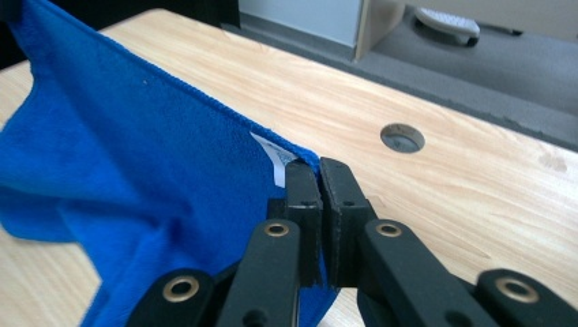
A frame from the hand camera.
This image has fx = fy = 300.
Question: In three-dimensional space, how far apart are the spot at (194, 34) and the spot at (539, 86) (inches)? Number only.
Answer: 62.1

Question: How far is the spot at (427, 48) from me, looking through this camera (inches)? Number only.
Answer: 63.0

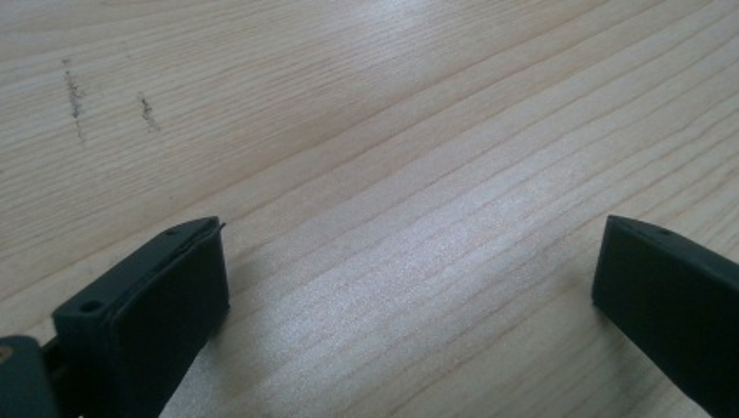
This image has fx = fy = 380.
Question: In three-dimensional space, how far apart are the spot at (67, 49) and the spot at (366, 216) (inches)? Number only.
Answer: 5.1

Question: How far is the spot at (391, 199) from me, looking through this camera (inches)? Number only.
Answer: 4.3

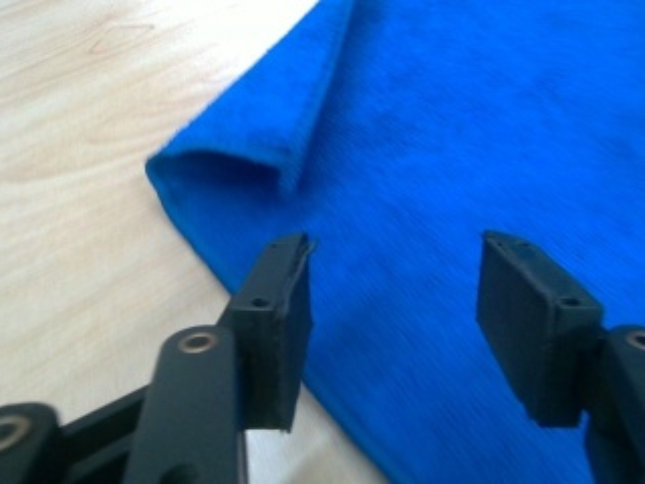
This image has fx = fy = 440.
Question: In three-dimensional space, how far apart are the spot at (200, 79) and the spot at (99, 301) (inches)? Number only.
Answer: 4.1

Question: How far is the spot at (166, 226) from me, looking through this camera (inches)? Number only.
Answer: 6.2

